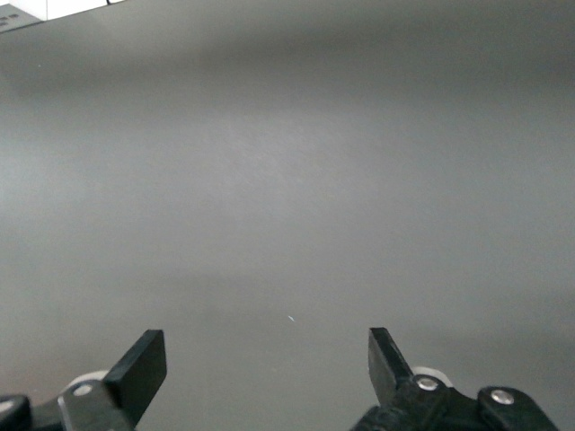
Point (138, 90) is 0.0 cm above the table.
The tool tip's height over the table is 27.4 cm.
